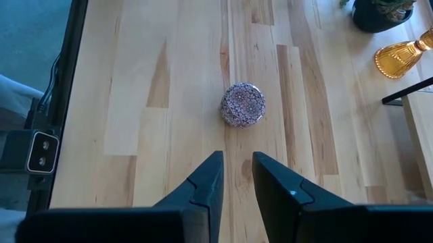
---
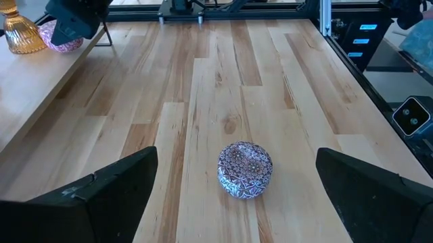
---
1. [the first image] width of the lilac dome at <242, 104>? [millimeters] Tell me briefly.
Maybe 63 millimeters.
